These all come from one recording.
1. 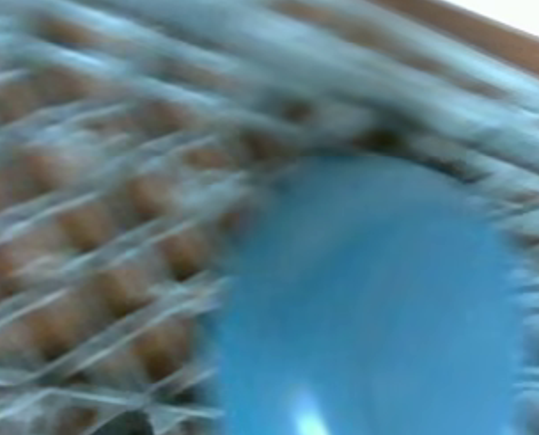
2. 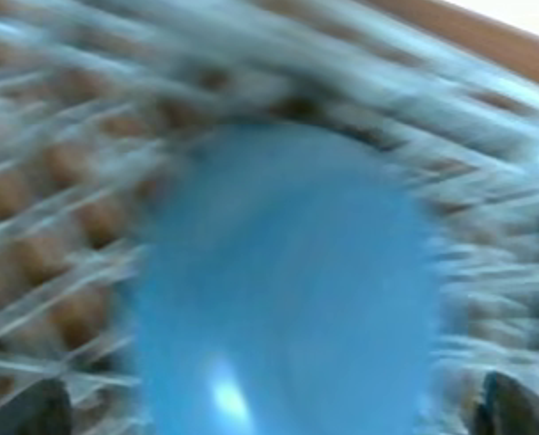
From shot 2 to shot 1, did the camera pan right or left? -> left
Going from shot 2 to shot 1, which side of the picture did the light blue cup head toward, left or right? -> right
